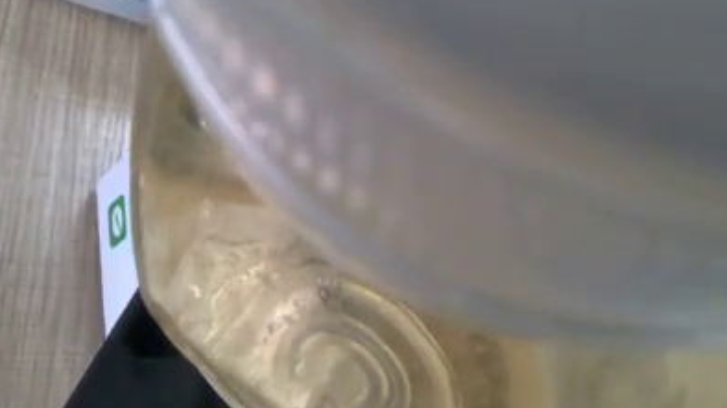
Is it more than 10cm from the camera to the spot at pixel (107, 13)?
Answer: yes
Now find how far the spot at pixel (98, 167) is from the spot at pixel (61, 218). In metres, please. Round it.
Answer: 0.03m
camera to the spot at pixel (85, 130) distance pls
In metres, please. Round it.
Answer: 0.24m
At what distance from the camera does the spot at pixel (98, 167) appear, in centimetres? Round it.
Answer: 24cm
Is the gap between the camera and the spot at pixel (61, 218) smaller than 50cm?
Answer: yes
